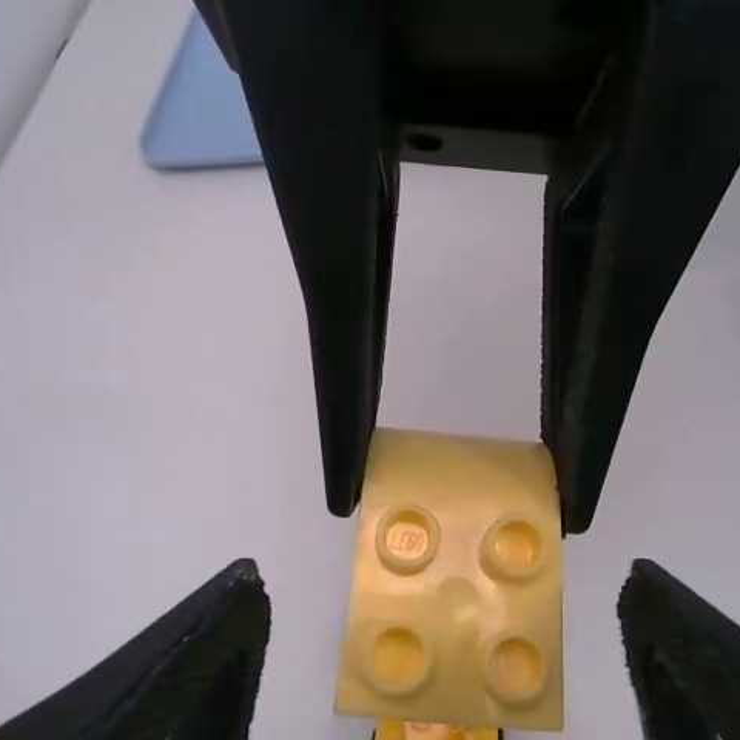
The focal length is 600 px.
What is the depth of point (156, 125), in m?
0.538
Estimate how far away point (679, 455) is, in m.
0.352
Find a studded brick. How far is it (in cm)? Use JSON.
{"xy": [458, 595], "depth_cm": 8.6}
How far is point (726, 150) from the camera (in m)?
0.076
